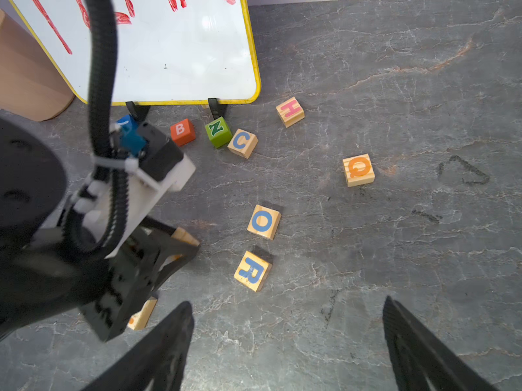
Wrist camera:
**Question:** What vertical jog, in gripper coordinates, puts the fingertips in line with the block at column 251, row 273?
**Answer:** down 8.8 centimeters

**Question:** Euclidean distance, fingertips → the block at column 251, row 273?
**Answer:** 14.5 centimeters

